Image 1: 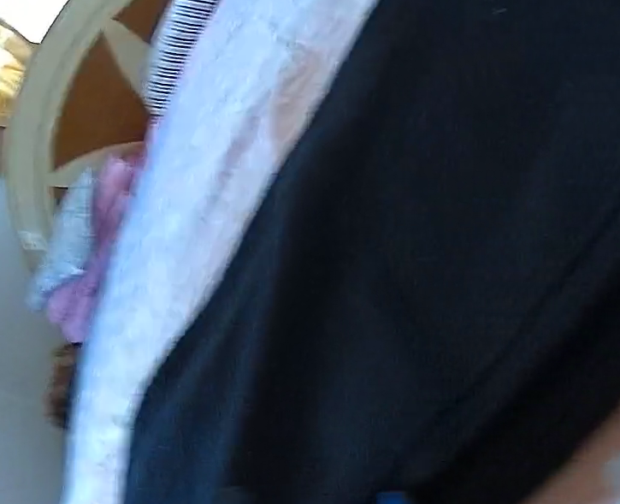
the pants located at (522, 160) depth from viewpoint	0.122 m
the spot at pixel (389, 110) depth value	0.157 m
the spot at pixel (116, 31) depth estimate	1.629 m
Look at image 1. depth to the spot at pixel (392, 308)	0.139 m
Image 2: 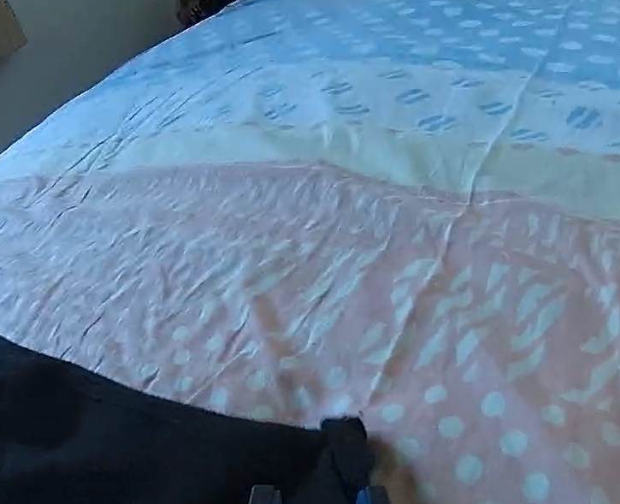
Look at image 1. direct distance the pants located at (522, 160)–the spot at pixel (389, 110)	0.049 m
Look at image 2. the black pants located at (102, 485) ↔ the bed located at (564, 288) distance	0.224 m
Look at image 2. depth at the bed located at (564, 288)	0.227 m
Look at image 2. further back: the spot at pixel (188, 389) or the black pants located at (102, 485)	The spot at pixel (188, 389)
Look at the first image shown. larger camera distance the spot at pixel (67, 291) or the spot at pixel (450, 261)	The spot at pixel (67, 291)
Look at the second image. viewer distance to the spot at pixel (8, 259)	0.405 m
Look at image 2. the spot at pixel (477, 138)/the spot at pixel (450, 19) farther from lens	The spot at pixel (450, 19)
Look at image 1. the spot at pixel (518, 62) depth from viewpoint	0.129 m
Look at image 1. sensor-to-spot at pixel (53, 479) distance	1.824 m
